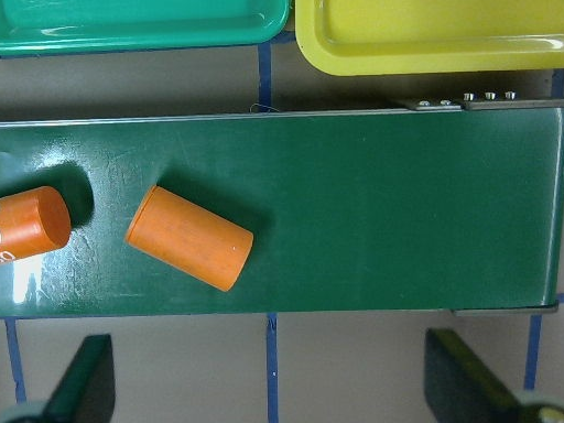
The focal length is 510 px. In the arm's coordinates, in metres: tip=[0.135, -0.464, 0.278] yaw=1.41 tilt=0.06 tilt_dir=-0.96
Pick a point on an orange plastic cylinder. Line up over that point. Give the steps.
Orange plastic cylinder: at (21, 225)
Where the gripper would land: (257, 192)
Offset right in the picture: about -0.162 m
Offset up in the picture: about -0.013 m
Picture right, in the arm's axes = (cos(yaw), sin(yaw)) = (cos(1.41), sin(1.41)) = (0.160, 0.987)
Picture up, in the arm's axes = (-sin(yaw), cos(yaw)) = (-0.987, 0.160)
Move = offset right * picture right + offset up * picture up = -0.162 * (0.160, 0.987) + (-0.013) * (-0.987, 0.160) = (-0.013, -0.162) m
Goal = tip + move = (0.135, -0.464) + (-0.013, -0.162) = (0.122, -0.626) m
Distance to move = sqrt((-0.013)^2 + (-0.162)^2) = 0.163 m
Lined up before moving (within 0.02 m)? 0.163 >= 0.02, so no
